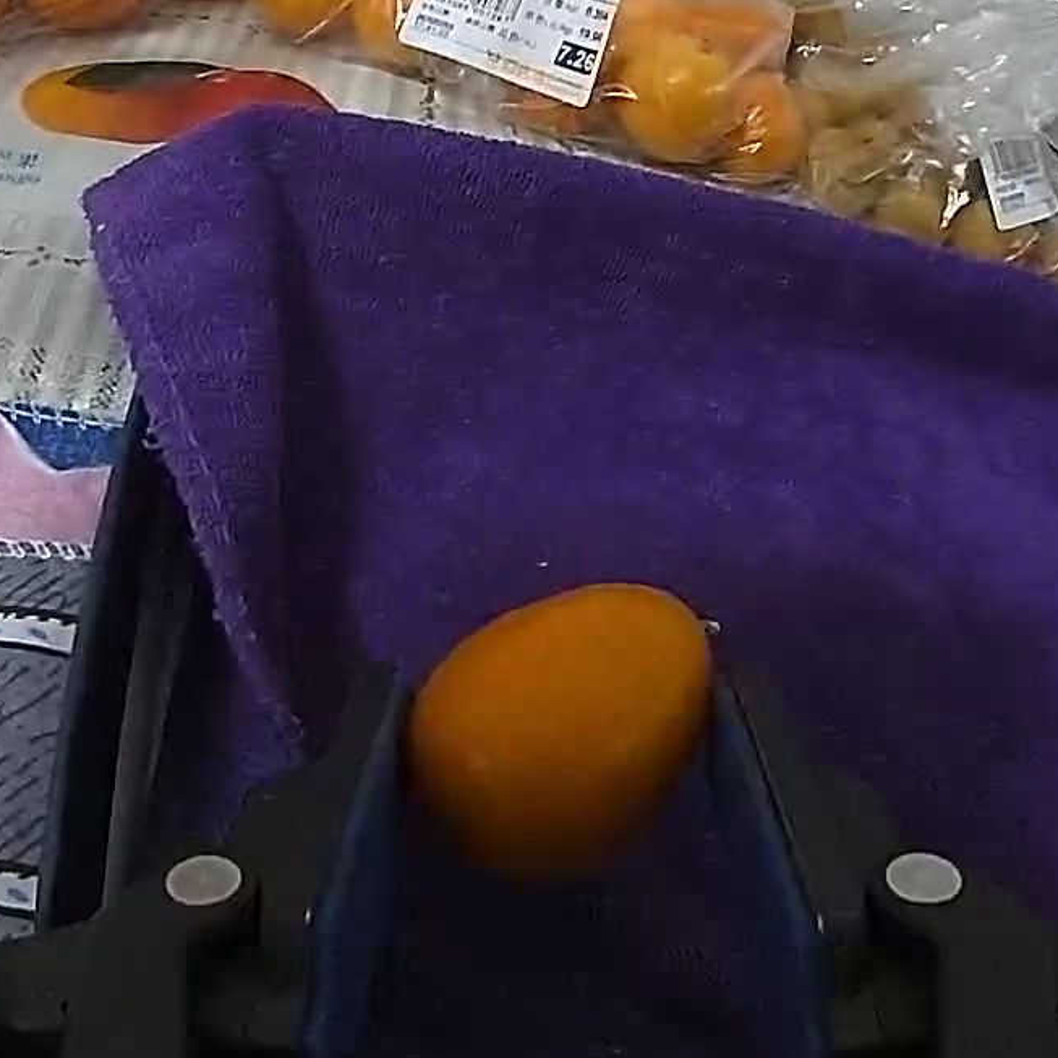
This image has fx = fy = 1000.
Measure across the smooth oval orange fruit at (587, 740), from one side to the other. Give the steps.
True span ≈ 2.9 cm
Edge pixels: (477, 630), (656, 809)
Span in pixels = √((656 − 477)² + (809 − 630)²) = 253 px
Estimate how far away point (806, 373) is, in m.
0.213
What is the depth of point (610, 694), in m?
0.105
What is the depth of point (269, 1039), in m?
0.063
